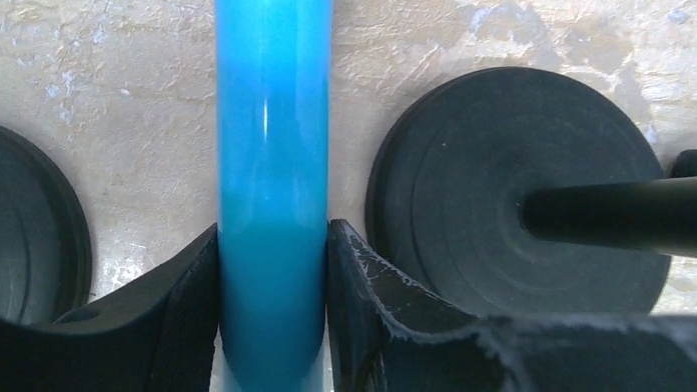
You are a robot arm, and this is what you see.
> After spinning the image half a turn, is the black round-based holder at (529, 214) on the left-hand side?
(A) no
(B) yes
B
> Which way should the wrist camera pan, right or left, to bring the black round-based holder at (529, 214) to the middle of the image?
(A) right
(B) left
A
